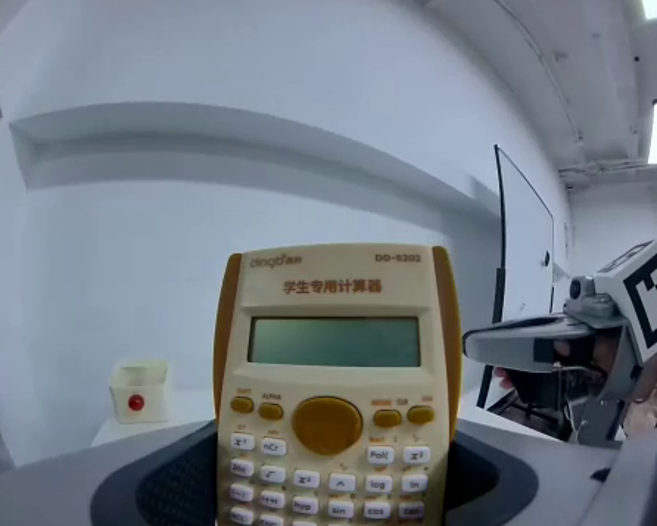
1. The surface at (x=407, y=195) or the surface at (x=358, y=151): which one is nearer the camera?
Weighing the surface at (x=407, y=195) against the surface at (x=358, y=151) for camera distance, the nearer is the surface at (x=358, y=151).
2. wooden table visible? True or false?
False
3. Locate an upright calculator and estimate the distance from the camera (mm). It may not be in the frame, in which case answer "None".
(x=333, y=430), 59mm
